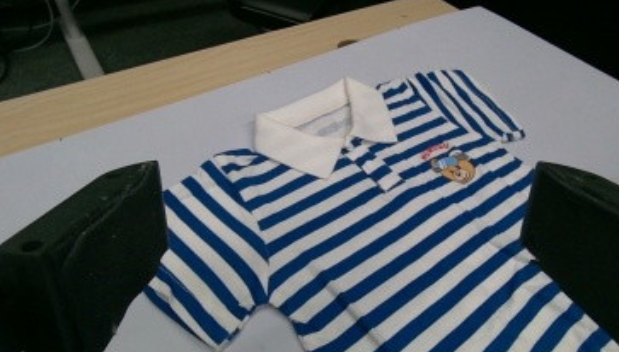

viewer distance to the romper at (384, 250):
27 cm
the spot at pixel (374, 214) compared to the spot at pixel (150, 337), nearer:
the spot at pixel (150, 337)
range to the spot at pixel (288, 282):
24 cm
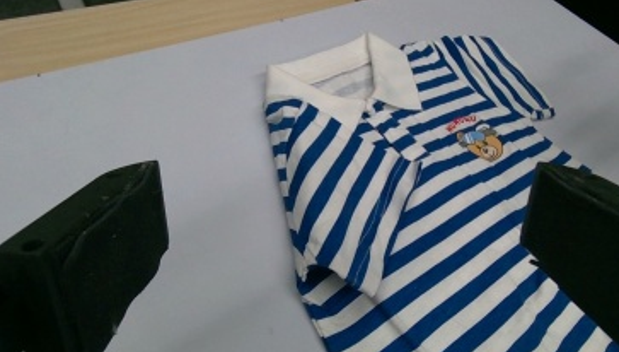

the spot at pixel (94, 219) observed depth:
7 cm
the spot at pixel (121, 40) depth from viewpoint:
32 cm
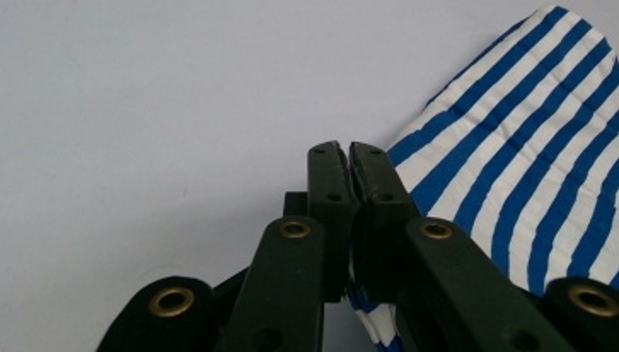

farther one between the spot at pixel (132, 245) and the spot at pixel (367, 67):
the spot at pixel (367, 67)
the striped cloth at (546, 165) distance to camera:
21 cm
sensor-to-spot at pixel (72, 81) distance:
18 cm
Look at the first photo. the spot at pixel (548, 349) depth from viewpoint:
23 cm
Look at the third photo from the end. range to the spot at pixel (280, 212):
28 cm
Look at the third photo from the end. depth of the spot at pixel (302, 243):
26 cm
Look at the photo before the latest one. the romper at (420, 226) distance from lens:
24 cm
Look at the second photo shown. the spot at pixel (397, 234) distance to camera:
23 cm
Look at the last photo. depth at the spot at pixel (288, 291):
6 cm
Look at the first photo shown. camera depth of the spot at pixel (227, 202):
28 cm
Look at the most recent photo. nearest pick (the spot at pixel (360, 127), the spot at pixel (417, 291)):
the spot at pixel (417, 291)
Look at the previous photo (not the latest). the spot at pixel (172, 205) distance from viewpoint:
22 cm
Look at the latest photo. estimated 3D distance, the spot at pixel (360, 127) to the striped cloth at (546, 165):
11 cm
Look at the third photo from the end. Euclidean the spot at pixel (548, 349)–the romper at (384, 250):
12 cm
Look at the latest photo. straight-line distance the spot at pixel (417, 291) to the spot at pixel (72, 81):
19 cm
